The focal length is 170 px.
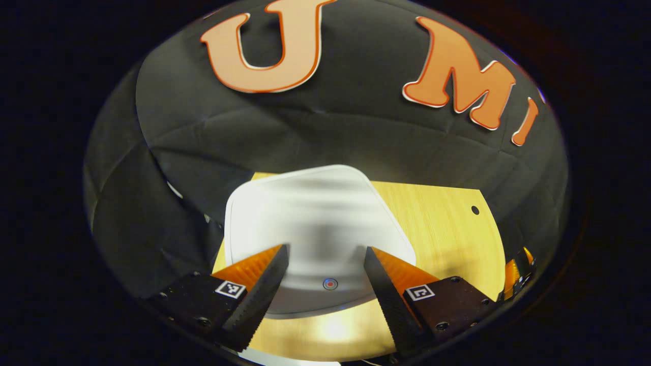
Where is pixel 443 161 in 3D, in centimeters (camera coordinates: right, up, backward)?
(39.9, 8.6, -43.3)

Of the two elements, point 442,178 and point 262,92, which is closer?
point 262,92

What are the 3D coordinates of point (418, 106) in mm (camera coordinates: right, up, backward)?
(210, 196, -279)

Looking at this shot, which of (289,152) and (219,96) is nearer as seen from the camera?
(219,96)

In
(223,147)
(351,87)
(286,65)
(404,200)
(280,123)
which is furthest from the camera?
(404,200)

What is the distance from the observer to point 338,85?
0.260 metres

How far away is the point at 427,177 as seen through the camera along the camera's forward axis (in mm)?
512

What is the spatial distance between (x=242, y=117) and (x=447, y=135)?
1.759ft

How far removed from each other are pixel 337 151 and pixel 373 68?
256 millimetres

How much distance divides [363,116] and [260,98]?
229 millimetres

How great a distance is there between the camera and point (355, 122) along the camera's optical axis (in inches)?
13.29

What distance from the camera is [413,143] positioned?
0.378 m

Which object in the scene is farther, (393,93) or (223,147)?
(223,147)

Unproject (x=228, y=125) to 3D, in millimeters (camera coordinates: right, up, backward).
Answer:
(-245, 171, -340)

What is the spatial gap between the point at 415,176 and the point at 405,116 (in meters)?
0.288

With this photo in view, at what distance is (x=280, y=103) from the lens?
29.9 cm

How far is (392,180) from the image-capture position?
0.538 metres

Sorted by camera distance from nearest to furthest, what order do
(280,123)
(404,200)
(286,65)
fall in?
1. (286,65)
2. (280,123)
3. (404,200)

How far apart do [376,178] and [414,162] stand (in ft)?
0.465

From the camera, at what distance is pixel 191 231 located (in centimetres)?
48.5

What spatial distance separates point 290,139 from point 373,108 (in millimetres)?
217

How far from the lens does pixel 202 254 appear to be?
457 mm

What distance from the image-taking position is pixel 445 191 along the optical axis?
51.6 centimetres
